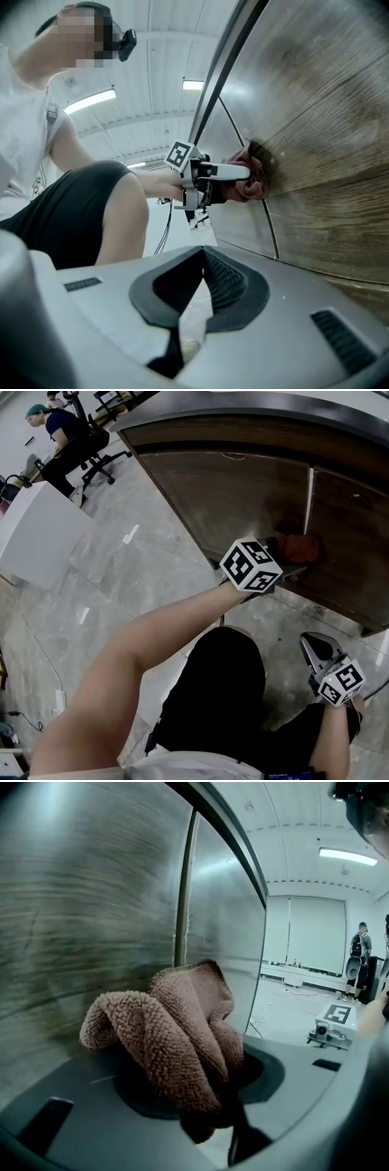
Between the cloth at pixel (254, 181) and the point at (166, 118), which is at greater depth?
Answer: The point at (166, 118)
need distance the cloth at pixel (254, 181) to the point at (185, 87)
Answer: 252.6 centimeters
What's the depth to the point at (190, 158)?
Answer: 23.0 centimeters
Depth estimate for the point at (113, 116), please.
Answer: 211.3 centimeters
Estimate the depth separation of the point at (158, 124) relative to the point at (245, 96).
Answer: 265.7 centimeters
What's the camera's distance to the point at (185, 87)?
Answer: 169.7 centimeters
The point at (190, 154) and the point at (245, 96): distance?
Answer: 17.2 centimeters
